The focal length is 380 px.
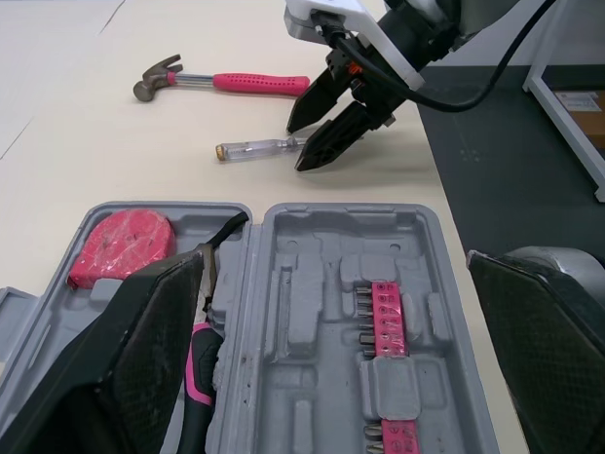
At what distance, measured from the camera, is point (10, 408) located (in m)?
0.193

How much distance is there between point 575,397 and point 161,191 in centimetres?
29.9

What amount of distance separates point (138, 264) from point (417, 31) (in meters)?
0.244

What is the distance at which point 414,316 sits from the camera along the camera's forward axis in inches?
8.65

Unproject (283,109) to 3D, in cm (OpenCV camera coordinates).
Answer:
(-1.8, -11.7, 38.1)

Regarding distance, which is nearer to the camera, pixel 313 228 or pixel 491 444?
pixel 491 444

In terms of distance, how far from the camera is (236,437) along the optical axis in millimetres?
179

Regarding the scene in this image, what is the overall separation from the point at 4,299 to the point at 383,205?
238mm

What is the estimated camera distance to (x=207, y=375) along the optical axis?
0.200 m

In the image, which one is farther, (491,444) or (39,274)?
(39,274)

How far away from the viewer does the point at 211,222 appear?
27.3 cm

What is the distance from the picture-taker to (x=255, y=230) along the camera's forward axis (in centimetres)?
26.0

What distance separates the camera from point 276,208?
26.8 cm

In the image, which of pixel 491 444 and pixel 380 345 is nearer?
pixel 491 444

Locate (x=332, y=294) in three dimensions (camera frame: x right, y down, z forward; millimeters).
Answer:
(19, 42, 235)

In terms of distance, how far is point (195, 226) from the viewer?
274 millimetres

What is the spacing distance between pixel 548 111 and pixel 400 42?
1.526 meters

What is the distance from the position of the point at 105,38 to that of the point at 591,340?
1.963ft

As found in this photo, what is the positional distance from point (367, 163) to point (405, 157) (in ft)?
0.113

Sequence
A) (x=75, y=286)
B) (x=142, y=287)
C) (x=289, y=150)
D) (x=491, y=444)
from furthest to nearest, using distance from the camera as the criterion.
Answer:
(x=289, y=150) → (x=75, y=286) → (x=491, y=444) → (x=142, y=287)

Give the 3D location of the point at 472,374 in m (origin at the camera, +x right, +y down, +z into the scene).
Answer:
(0.089, 0.077, 0.197)

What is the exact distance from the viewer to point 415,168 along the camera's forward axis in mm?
319

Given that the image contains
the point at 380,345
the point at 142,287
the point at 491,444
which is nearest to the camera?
the point at 142,287
